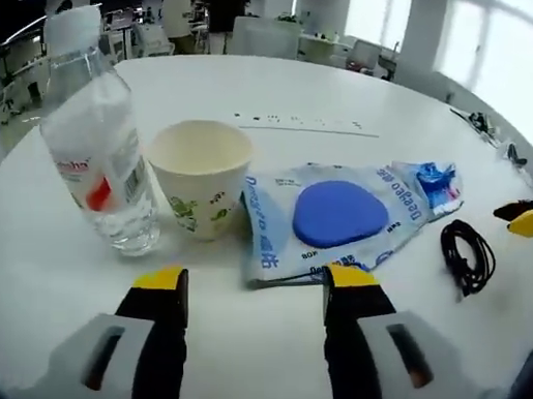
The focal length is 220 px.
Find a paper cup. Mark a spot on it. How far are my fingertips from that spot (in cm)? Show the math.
Where the fingertips would meet: at (251, 258), depth ≈ 12.4 cm
Paper cup: at (202, 145), depth ≈ 16.3 cm
Forward = object depth - fingertip depth = 16.3 - 12.4 = 3.9 cm
Right of the fingertips ≈ -3.9 cm
Down from the fingertips ≈ -7.3 cm
Distance = √(forward² + right² + down²) = √(3.9² + (-3.9)² + (-7.3)²) = 9.1 cm
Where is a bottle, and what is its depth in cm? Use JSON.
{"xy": [87, 123], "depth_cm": 8.0}
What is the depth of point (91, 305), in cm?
11.1
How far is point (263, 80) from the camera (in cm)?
53.1
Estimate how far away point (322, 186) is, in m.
0.22
